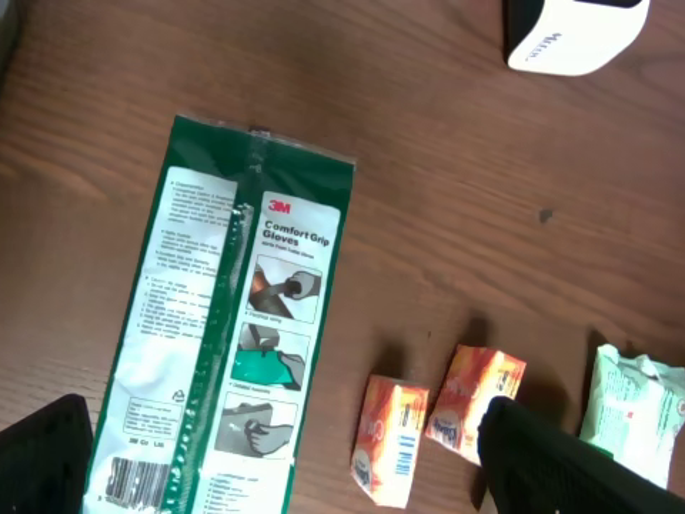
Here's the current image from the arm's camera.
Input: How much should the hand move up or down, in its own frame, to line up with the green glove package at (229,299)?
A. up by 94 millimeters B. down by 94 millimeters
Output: B. down by 94 millimeters
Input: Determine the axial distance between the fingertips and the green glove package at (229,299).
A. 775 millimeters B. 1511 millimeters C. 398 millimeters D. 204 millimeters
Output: D. 204 millimeters
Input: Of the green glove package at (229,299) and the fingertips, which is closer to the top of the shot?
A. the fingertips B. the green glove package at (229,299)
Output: B. the green glove package at (229,299)
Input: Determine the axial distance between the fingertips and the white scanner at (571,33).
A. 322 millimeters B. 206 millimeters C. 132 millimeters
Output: A. 322 millimeters
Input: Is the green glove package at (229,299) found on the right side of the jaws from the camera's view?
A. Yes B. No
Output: B. No
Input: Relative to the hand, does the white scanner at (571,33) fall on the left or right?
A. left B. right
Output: B. right
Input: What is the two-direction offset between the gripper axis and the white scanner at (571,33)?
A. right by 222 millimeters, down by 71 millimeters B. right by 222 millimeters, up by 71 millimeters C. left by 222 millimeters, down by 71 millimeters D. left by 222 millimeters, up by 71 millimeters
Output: B. right by 222 millimeters, up by 71 millimeters
